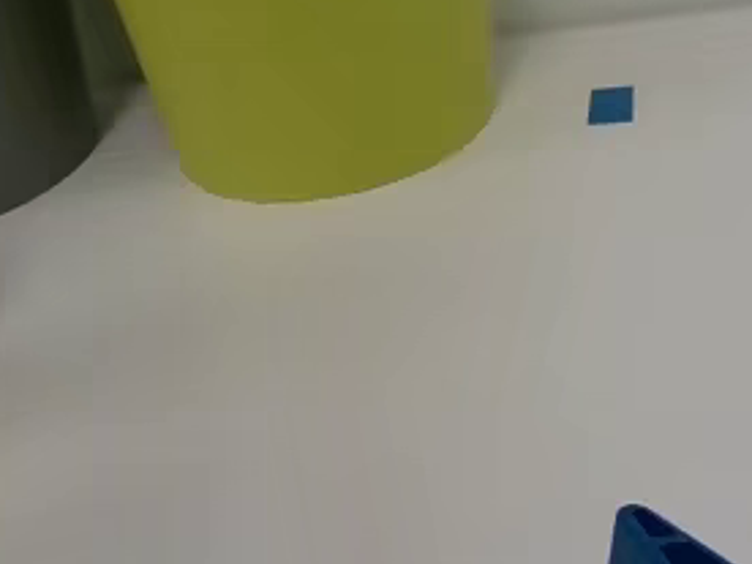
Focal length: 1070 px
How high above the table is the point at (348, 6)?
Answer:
83 mm
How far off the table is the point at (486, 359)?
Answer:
0 mm
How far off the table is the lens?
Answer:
218 mm
